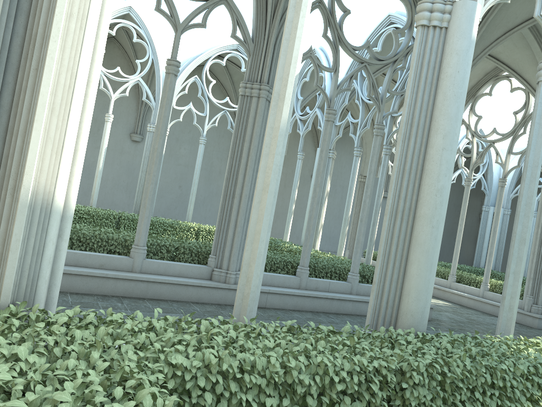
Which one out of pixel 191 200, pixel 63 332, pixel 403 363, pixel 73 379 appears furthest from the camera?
pixel 191 200

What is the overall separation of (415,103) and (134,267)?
544 centimetres

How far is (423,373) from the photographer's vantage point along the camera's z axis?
11.0ft

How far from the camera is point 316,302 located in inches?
366

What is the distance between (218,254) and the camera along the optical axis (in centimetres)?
865

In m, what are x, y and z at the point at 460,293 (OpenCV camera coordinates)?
(5.92, 2.81, 14.63)

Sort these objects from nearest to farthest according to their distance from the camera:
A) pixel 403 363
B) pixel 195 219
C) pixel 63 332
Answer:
1. pixel 63 332
2. pixel 403 363
3. pixel 195 219

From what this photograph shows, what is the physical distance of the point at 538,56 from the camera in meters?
12.5

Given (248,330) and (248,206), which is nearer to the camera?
(248,330)

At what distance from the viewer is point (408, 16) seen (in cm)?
1043

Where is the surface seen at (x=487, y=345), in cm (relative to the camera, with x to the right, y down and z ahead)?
(198, 130, 429)

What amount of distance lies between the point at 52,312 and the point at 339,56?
26.1 feet

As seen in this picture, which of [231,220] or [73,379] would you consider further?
[231,220]

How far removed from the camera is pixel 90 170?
19.5 m

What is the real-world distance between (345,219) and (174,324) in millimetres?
10619

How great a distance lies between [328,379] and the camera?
2998mm

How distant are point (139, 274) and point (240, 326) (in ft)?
15.7

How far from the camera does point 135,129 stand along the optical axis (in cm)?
2006

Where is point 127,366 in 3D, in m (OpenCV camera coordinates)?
(-0.70, 0.80, 2.29)

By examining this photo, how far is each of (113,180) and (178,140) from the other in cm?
334

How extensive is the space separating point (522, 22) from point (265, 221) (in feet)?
31.7

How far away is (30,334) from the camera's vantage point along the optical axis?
249 cm

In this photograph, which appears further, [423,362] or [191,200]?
[191,200]
